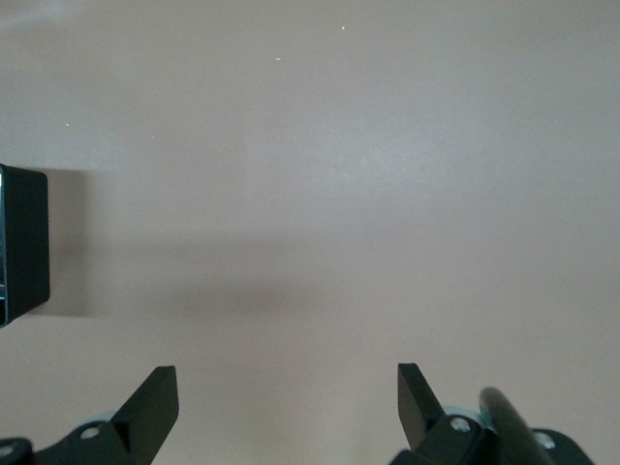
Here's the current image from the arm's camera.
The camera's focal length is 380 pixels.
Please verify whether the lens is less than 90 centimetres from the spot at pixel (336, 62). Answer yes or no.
yes
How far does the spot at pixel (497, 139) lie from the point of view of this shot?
61.1 centimetres
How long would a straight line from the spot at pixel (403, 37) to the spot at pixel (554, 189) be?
35.3 centimetres
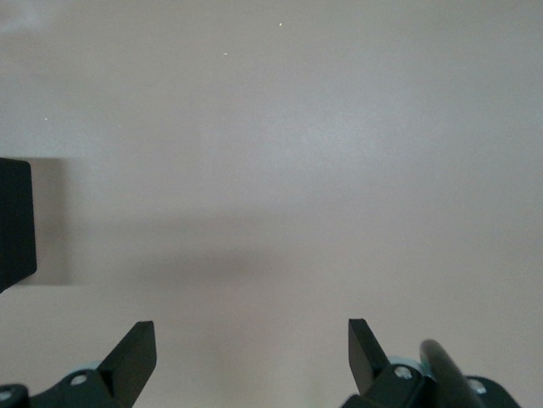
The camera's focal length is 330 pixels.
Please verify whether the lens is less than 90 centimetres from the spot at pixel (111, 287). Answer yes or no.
yes
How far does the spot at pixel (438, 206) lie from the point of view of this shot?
63.2 centimetres
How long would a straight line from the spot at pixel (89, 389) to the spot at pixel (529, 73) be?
79.0 centimetres
